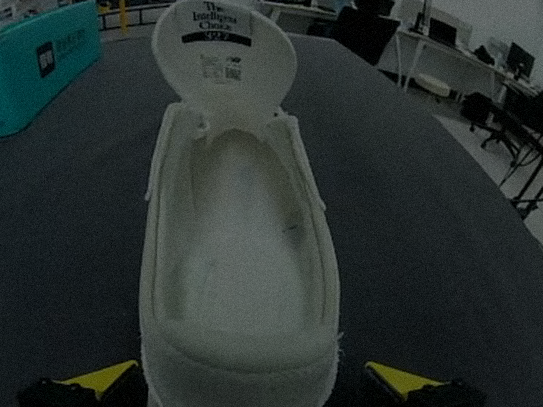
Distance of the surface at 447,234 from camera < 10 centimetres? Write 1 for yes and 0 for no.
0
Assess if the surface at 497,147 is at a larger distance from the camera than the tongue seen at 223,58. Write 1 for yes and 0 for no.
1
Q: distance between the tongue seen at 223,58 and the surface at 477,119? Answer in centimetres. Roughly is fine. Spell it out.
three hundred seventy-nine centimetres
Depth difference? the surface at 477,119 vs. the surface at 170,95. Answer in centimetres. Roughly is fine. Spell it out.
two hundred fifty centimetres
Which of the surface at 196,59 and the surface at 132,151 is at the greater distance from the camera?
the surface at 132,151
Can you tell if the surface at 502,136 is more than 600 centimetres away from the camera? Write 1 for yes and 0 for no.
0
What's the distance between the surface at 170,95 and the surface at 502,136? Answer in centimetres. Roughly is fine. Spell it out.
three hundred thirty centimetres
